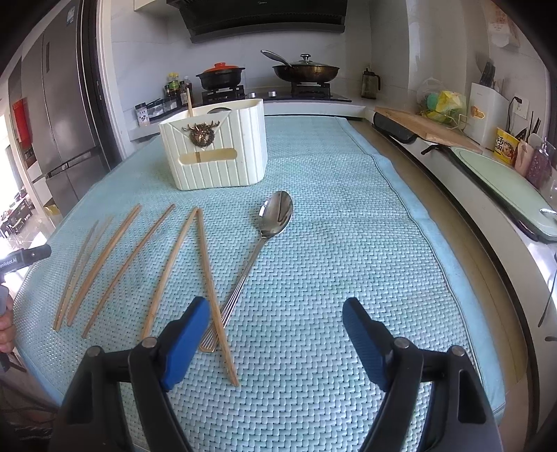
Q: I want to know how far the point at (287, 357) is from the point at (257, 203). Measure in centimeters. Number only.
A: 20.5
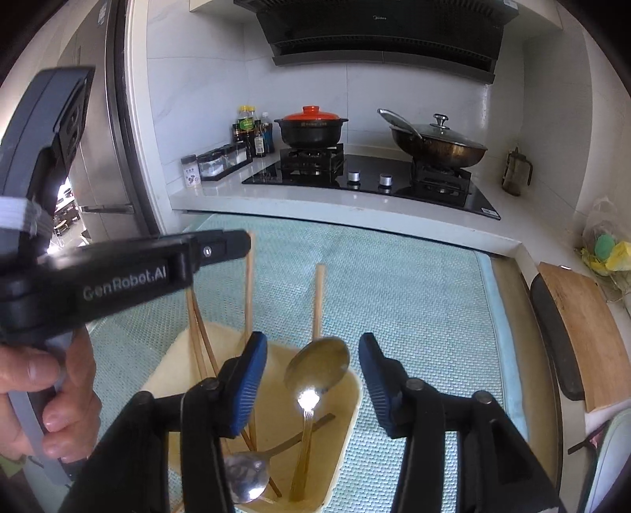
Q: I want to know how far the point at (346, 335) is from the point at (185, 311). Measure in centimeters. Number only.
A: 27.6
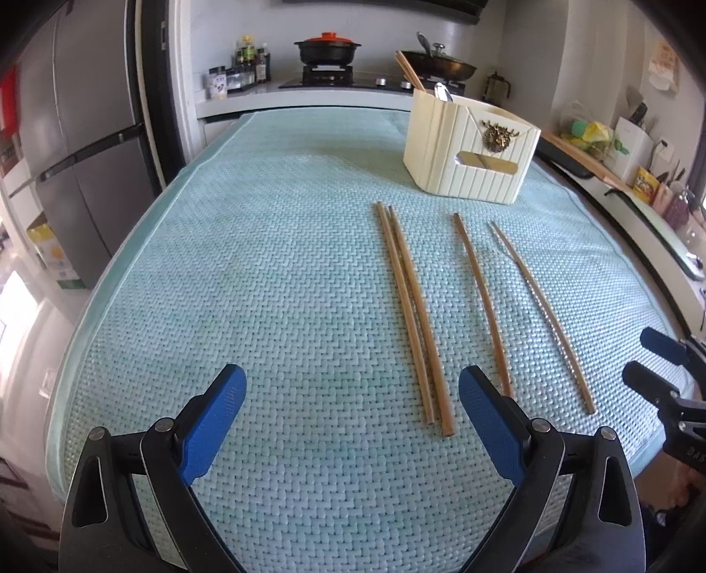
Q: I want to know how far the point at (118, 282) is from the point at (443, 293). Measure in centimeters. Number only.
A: 30.5
